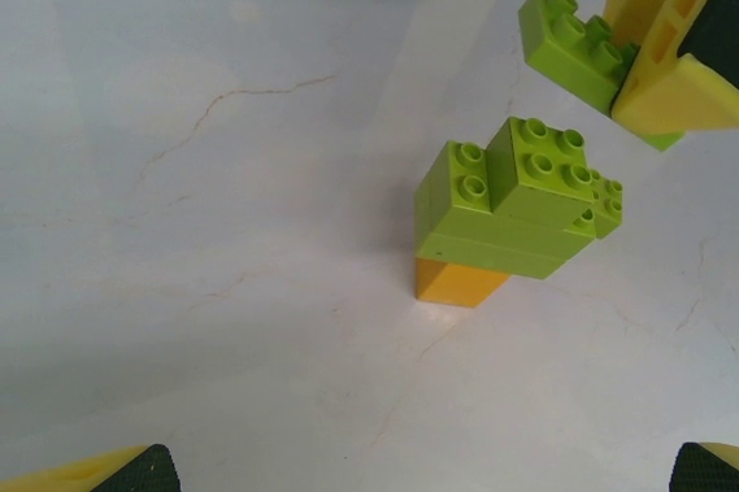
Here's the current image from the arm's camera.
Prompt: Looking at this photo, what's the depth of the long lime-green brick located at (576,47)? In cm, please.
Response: 15.5 centimeters

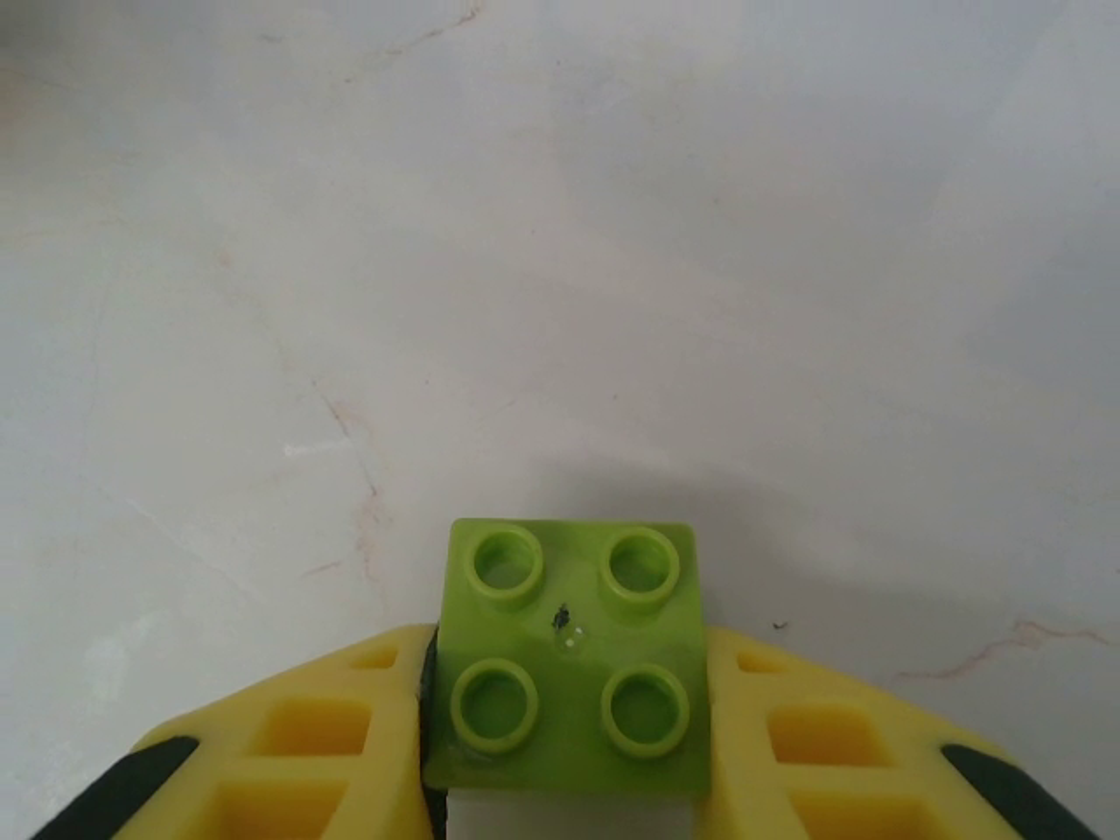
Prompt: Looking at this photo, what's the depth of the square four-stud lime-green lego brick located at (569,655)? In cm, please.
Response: 7.8 centimeters

